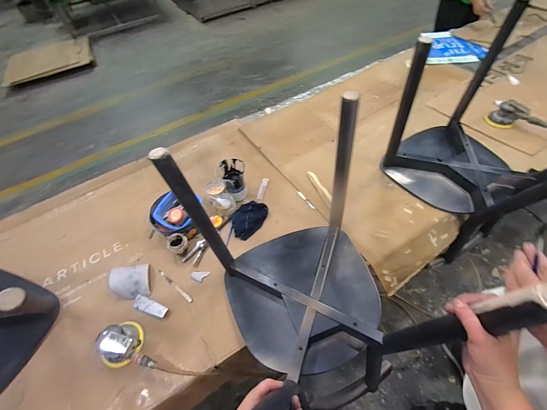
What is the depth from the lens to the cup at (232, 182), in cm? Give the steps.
Edge pixels: (232, 158), (236, 201)
True span parallel to the image plane ≈ 16.6 cm
Span in the image = √((236 − 232)² + (201 − 158)²) = 43 px
Focal length ≈ 260 px
Depth = focal length × true span ÷ span in the image = 260 × 16.6 ÷ 43 = 100.4 cm
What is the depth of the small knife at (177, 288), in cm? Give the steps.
Edge pixels: (159, 270), (192, 302)
True span parallel to the image plane ≈ 15.0 cm
Span in the image = √((192 − 159)² + (302 − 270)²) = 46 px
Depth = focal length × true span ÷ span in the image = 260 × 15.0 ÷ 46 = 84.8 cm
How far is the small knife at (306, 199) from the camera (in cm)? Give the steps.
Edge pixels: (297, 191), (314, 209)
True span parallel to the image plane ≈ 9.7 cm
Span in the image = √((314 − 297)² + (209 − 191)²) = 25 px
Depth = focal length × true span ÷ span in the image = 260 × 9.7 ÷ 25 = 100.9 cm
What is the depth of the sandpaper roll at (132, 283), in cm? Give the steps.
Edge pixels: (108, 282), (149, 281)
True span parallel to the image plane ≈ 13.5 cm
Span in the image = √((149 − 108)² + (282 − 281)²) = 41 px
Depth = focal length × true span ÷ span in the image = 260 × 13.5 ÷ 41 = 85.6 cm
